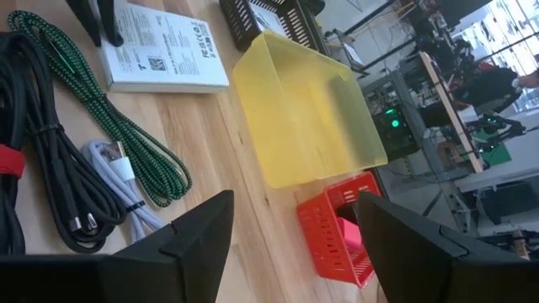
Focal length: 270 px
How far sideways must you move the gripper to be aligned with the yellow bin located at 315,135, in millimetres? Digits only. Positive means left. -62
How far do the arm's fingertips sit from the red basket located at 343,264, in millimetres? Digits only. 227
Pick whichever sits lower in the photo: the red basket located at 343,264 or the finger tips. the red basket located at 343,264
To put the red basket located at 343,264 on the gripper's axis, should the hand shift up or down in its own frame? down
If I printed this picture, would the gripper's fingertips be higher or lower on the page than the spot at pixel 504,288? higher
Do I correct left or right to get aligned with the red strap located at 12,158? left
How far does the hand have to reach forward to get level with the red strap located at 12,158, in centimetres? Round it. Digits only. 4
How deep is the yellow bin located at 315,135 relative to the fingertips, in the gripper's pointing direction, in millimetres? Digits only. 337
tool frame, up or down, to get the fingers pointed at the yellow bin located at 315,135 down
